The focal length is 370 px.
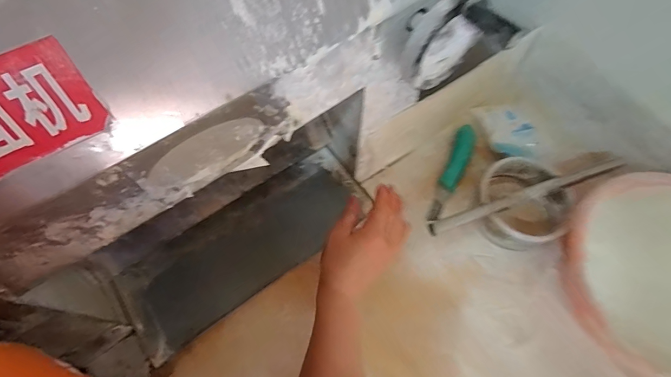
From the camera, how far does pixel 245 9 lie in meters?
0.258

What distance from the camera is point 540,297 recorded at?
495 mm

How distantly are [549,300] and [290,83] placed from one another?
441 millimetres

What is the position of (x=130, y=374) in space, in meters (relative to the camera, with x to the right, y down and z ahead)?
(-0.252, 0.228, 0.451)

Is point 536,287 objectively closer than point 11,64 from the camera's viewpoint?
No

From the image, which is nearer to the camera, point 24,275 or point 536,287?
point 24,275

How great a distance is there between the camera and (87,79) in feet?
0.748

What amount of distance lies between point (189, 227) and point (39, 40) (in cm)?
33.5

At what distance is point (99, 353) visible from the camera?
457mm

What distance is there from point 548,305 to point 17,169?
1.872ft

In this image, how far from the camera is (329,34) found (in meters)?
0.300

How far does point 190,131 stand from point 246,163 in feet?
0.280

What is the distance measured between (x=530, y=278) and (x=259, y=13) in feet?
1.571

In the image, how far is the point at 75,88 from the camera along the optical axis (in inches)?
8.85

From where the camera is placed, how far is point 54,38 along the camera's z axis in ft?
0.695

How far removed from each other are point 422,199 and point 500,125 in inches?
7.24

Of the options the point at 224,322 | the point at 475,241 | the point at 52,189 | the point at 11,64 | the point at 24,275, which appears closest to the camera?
the point at 11,64

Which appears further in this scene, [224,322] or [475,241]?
[475,241]

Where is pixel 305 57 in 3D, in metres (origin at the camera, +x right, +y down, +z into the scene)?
(-0.024, -0.106, 0.298)

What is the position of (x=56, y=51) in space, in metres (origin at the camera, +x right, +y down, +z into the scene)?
(-0.162, -0.080, 0.214)

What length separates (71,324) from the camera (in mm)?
370

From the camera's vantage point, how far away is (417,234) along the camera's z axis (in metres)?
0.544

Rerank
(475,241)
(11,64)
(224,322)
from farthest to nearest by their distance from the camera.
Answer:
(475,241), (224,322), (11,64)
